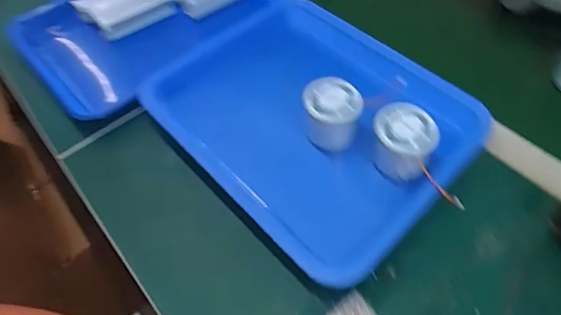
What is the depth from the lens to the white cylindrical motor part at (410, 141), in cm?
44.2
